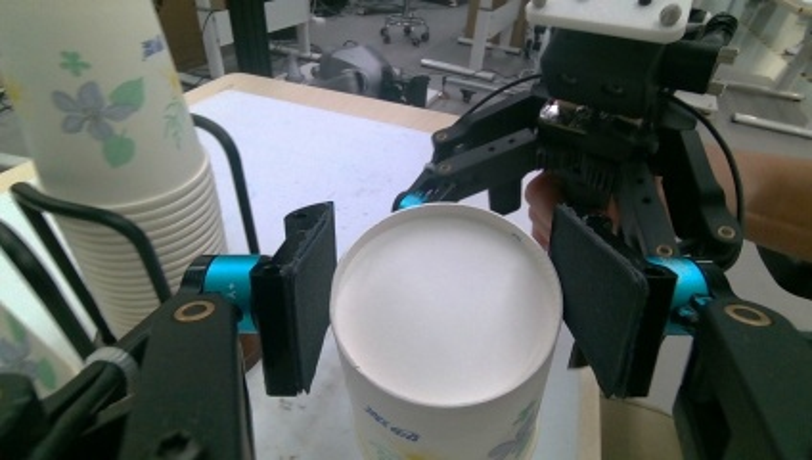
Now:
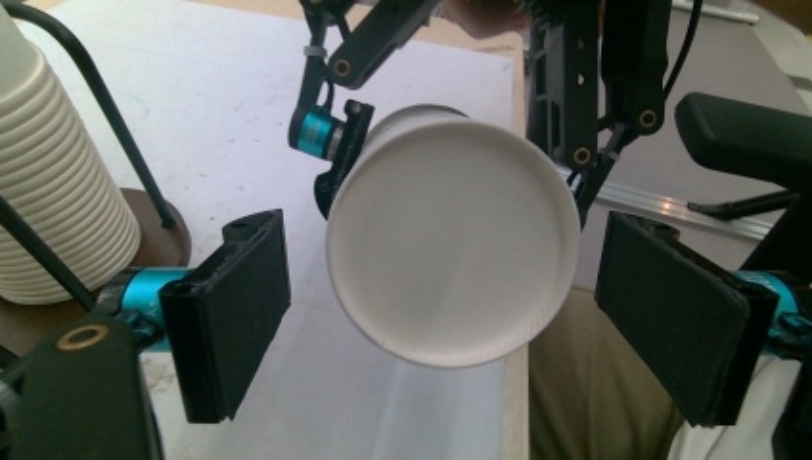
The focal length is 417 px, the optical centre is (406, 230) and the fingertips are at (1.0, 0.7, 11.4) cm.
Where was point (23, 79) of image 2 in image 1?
[194, 173]
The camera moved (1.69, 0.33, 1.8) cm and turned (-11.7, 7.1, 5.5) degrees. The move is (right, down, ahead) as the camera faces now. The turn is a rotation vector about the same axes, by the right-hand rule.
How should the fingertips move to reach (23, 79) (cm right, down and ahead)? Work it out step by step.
Same point in image 1: (194, 173)
Lens distortion: small
Corrected for the turn = (194, 173) rotated by (11.7, -7.1, -5.5) degrees = (102, 101)
Shift in x = 102 - 23 = 79 px
Pixels from centre = 102 - 406 = -304 px
Depth = (focal length × move right - pixels from centre × move ahead) / shift = (417 × 1.69 - (-304) × 1.8) / 79 = (704.73 - (-547.2)) / 79 = 1251.93 / 79 = 15.8 cm
Right of the camera = (x - centre x) × depth / focal length = (23 - 406) × 15.8 / 417 = -14.5 cm
Down from the camera = (y - centre y) × depth / focal length = (79 - 230) × 15.8 / 417 = -5.7 cm
Offset = (right, down, depth) - fingertips = (-14.5, -5.7, 15.8) - (1.0, 0.7, 11.4) = (-15.5, -6.4, 4.4) cm
Between the fingers? no
